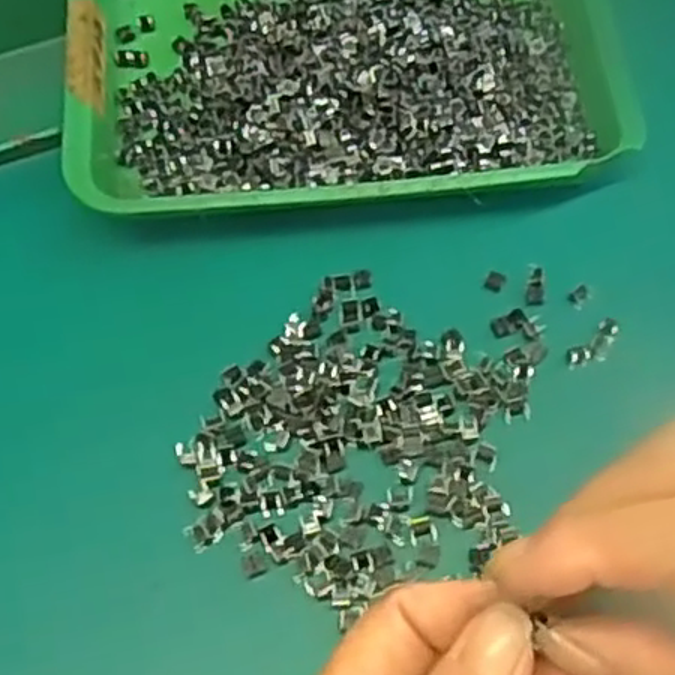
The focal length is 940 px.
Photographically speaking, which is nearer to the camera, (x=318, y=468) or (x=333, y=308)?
(x=318, y=468)

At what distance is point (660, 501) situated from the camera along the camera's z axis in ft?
0.618

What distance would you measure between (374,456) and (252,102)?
15.0 cm

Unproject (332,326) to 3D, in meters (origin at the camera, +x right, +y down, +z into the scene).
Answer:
(-0.002, -0.004, 0.336)

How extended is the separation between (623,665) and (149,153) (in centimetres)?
25.8

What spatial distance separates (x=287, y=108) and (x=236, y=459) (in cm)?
13.9

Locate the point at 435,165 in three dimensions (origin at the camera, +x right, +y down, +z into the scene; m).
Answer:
(0.037, -0.065, 0.350)

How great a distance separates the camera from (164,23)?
1.304 ft

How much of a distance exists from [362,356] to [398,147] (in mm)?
83

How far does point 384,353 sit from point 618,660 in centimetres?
14.9

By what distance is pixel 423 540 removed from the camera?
29.5 cm

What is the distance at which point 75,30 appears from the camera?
370 millimetres

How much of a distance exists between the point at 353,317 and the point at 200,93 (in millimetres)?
113

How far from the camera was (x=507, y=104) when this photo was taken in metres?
0.369

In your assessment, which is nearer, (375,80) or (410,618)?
(410,618)

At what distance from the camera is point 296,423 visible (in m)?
0.316

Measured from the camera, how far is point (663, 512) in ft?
0.614

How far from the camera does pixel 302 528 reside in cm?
29.7

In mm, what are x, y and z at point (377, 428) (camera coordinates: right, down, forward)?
(13, 30, 312)

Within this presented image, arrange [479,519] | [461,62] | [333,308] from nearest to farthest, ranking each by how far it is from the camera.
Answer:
[479,519] < [333,308] < [461,62]

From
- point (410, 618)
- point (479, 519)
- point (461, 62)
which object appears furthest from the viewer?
point (461, 62)

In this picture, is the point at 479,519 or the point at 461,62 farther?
the point at 461,62

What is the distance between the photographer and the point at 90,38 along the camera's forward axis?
0.371m
